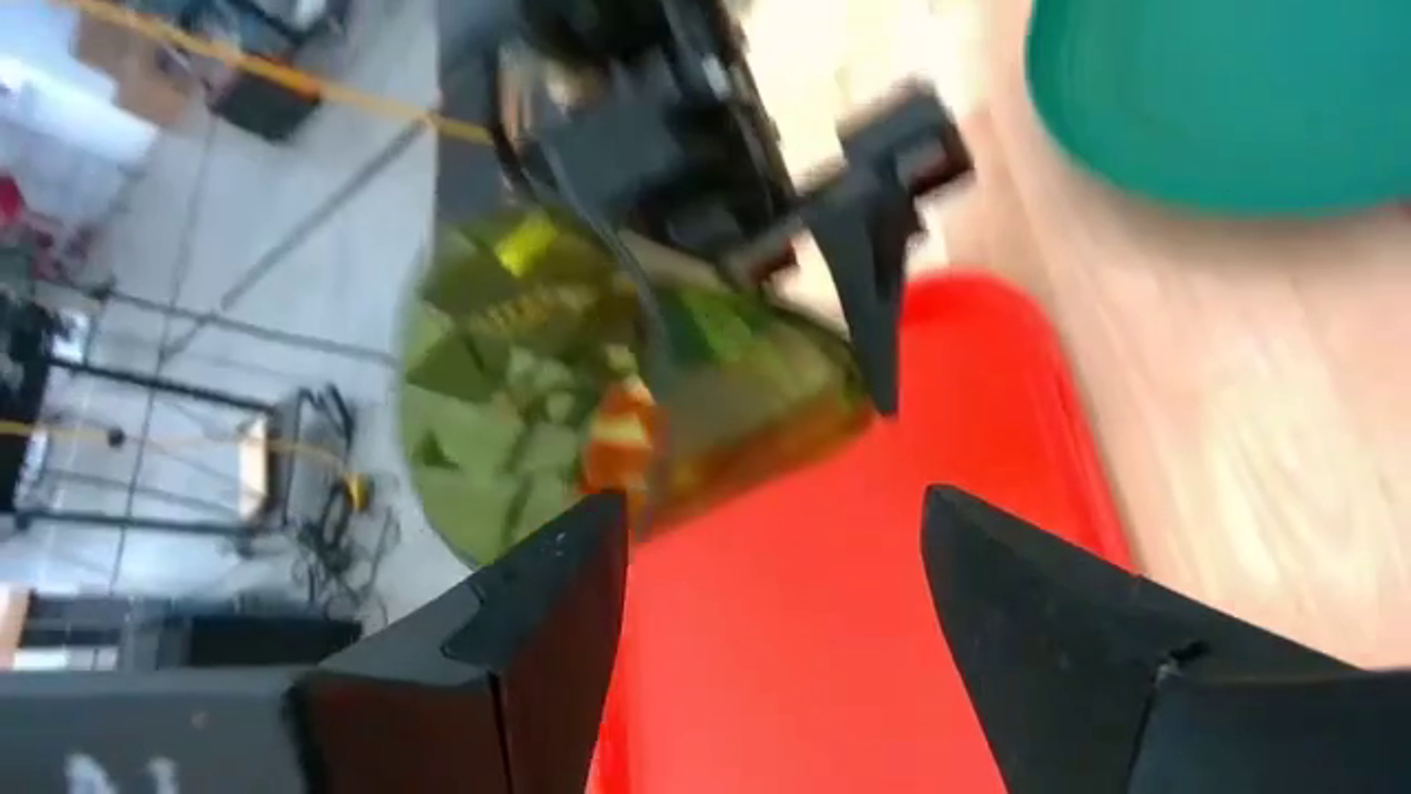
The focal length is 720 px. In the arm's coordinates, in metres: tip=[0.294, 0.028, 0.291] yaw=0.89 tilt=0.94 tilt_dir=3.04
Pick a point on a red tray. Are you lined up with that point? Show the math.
Red tray: at (785, 693)
Where the gripper would land if it went straight down: (1122, 642)
Gap right in the picture ≈ -0.187 m
Gap up in the picture ≈ -0.020 m
Picture right, in the arm's axes = (cos(yaw), sin(yaw)) = (cos(0.89), sin(0.89)) = (0.629, 0.777)
Picture up, in the arm's axes = (-sin(yaw), cos(yaw)) = (-0.777, 0.629)
Move = gap right * picture right + gap up * picture up = -0.187 * (0.629, 0.777) + (-0.020) * (-0.777, 0.629) = (-0.102, -0.158) m
New position = tip + move = (0.294, 0.028) + (-0.102, -0.158) = (0.192, -0.130) m
Distance to move = sqrt((-0.102)^2 + (-0.158)^2) = 0.188 m
Lined up (within 0.02 m)? 0.188 >= 0.02, so no
